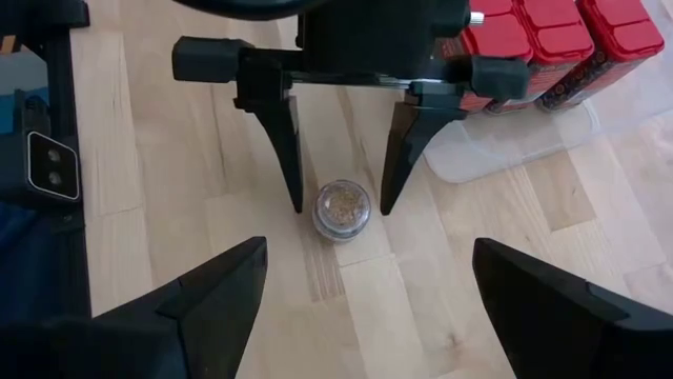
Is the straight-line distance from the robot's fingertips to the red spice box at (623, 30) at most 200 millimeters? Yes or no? no
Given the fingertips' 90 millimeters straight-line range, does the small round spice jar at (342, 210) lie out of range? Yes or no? yes
